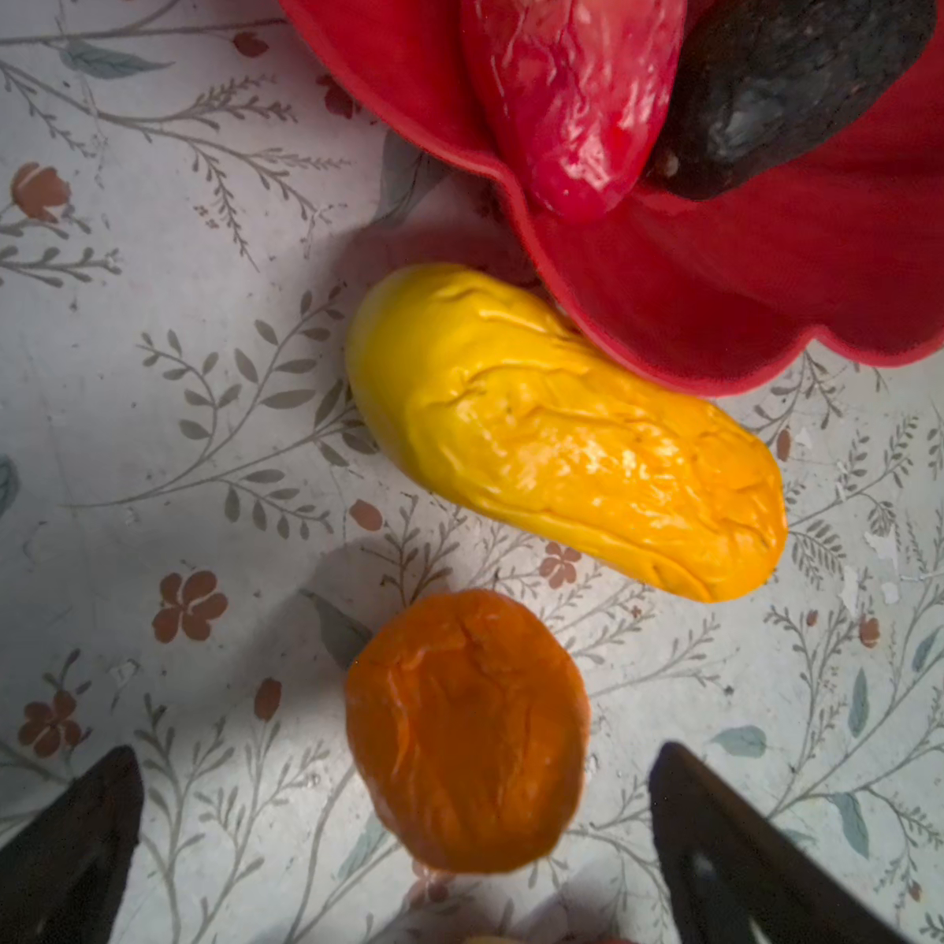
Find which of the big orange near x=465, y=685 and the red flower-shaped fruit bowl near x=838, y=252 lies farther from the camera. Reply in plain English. Out of the big orange near x=465, y=685 and the red flower-shaped fruit bowl near x=838, y=252, the one further from the camera is the red flower-shaped fruit bowl.
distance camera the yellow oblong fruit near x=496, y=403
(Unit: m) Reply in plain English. In camera coordinates, the yellow oblong fruit near x=496, y=403 has a depth of 0.106 metres.
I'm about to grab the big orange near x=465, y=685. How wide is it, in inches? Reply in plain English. Measured across, the big orange near x=465, y=685 comes to 1.9 inches.
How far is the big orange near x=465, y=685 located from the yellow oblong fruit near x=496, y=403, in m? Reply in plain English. In the real scene, the big orange near x=465, y=685 and the yellow oblong fruit near x=496, y=403 are separated by 0.054 metres, point to point.
